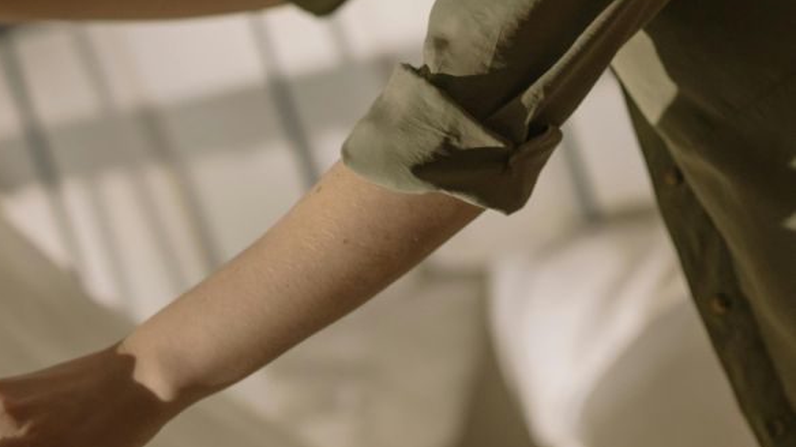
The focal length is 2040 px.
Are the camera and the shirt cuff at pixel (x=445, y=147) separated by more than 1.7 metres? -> no
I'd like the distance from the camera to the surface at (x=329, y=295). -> 1.20 metres
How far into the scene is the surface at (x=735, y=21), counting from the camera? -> 1.28 metres
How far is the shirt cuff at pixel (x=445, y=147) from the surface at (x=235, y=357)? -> 0.20 metres
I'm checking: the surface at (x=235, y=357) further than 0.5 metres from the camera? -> yes
